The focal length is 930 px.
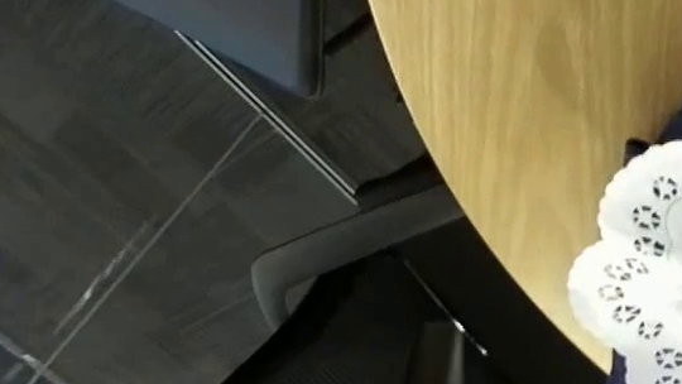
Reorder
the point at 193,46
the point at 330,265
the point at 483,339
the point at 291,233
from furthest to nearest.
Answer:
1. the point at 291,233
2. the point at 193,46
3. the point at 483,339
4. the point at 330,265

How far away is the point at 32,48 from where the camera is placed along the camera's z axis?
2.118 meters

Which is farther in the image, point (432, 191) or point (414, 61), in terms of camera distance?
point (432, 191)

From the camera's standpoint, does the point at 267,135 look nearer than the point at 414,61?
No

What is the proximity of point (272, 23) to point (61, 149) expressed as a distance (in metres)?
1.516

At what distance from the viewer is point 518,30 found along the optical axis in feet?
1.544

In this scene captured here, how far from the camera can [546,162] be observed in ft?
1.718

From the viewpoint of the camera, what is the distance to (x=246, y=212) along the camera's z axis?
218.0 cm

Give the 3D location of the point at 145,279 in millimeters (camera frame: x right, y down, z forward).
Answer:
(-506, 239, 2627)

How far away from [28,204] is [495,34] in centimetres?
231.0

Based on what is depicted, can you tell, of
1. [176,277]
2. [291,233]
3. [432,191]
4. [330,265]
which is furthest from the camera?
[176,277]

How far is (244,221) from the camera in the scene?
2.209m

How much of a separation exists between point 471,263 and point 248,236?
1.276 metres

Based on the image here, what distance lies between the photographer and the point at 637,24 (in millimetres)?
435

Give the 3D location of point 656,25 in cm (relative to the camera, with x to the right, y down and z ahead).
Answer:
(15.0, -8.1, 43.2)

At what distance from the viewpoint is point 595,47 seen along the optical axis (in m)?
0.455

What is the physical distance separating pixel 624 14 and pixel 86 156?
201.4 centimetres

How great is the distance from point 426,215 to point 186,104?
124.6 centimetres

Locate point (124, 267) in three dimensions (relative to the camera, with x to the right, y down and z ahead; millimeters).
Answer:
(-558, 204, 2620)

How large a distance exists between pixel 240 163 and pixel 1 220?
0.994 meters

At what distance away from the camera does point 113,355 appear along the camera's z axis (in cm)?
308.9

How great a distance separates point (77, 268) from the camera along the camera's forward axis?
275.9 centimetres

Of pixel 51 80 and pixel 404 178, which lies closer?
pixel 404 178
